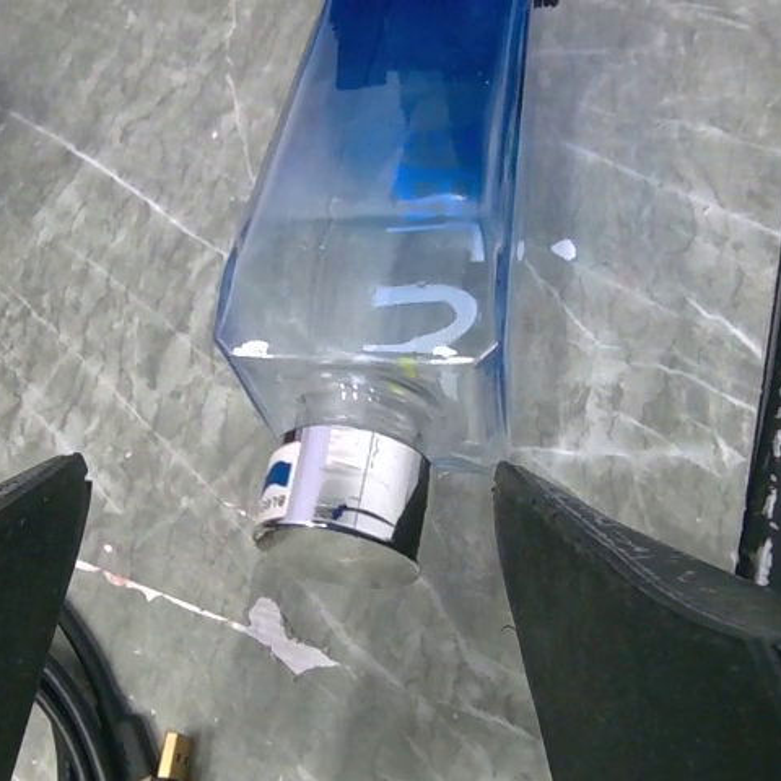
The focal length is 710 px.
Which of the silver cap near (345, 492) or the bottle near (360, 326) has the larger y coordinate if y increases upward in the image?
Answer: the bottle
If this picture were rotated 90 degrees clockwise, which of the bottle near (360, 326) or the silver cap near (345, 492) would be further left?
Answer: the silver cap
